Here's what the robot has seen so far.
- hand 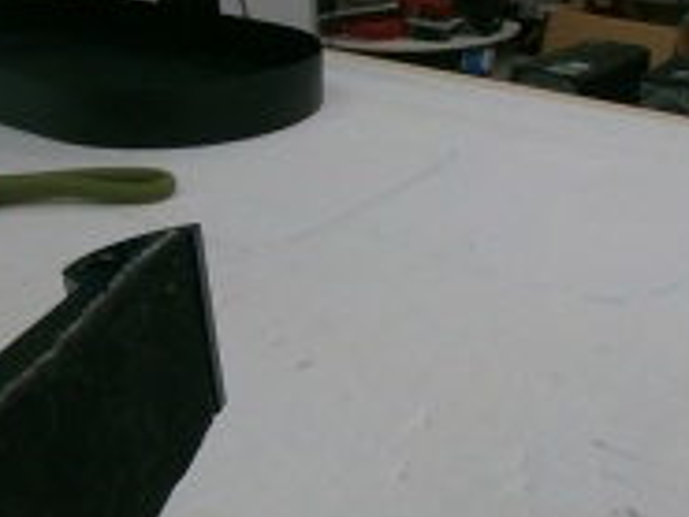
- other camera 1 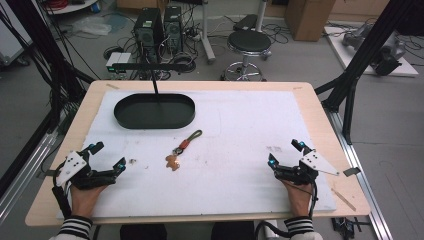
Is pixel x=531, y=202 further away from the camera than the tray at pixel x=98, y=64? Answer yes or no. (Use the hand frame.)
No

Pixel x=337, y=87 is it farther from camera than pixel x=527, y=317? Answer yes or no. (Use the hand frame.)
Yes

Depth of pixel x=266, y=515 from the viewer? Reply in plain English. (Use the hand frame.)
I'd say 7.2 inches.

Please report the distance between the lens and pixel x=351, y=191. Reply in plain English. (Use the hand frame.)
Estimated at 13.5 inches.

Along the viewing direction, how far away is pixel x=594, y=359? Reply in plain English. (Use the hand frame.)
About 8.8 inches.

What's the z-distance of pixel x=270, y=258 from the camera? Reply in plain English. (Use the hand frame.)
Maybe 11.5 inches.

